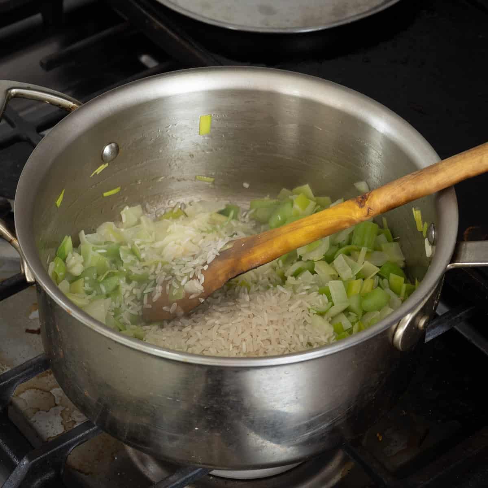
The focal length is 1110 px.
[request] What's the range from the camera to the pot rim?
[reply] Approximately 58.5 cm.
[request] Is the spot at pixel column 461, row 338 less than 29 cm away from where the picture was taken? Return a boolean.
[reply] False
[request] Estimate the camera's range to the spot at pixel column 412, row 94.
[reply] Approximately 66.7 cm.
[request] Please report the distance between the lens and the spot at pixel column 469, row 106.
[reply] Approximately 66.2 cm.
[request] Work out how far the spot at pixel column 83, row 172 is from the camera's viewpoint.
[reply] Approximately 58.2 cm.
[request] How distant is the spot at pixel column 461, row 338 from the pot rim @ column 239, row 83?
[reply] Approximately 17.7 cm.
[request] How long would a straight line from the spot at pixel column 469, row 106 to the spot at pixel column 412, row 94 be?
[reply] Approximately 3.5 cm.
